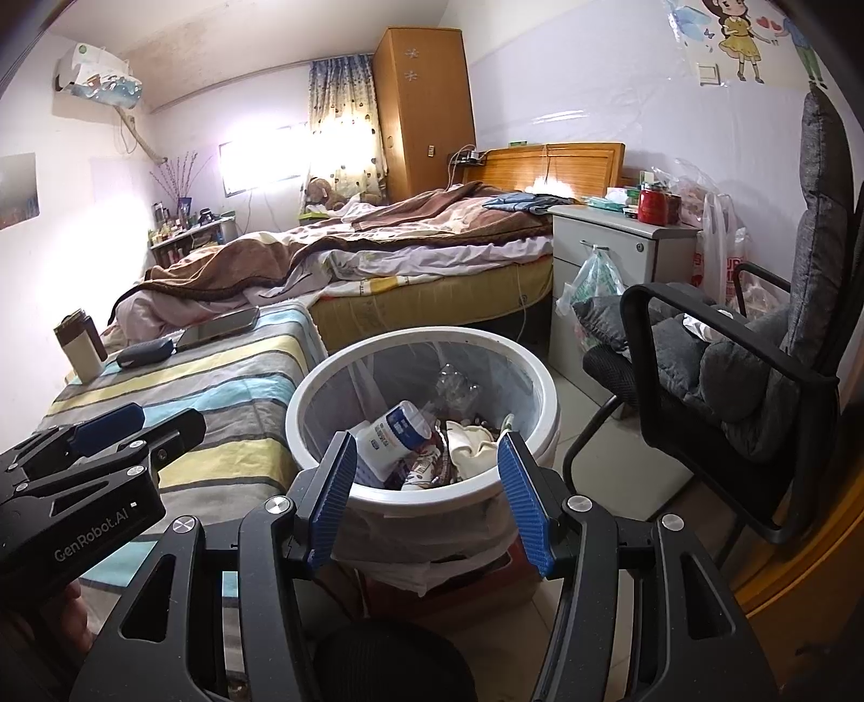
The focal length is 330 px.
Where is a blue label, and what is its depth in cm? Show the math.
Pixel: (397, 420)
Edge pixels: (390, 412), (419, 448)
Size in the image = √((419 - 390)² + (448 - 412)²) = 46 px
True size ≈ 4.3 cm
Depth = focal length · true size / size in the image = 330 · 4.3 / 46 = 30.8 cm
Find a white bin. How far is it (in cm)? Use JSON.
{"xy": [415, 539], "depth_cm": 22.1}
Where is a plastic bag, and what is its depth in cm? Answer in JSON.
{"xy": [598, 278], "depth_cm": 75.7}
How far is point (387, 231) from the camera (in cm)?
148.9
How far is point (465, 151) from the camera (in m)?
1.957
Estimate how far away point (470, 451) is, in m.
0.237
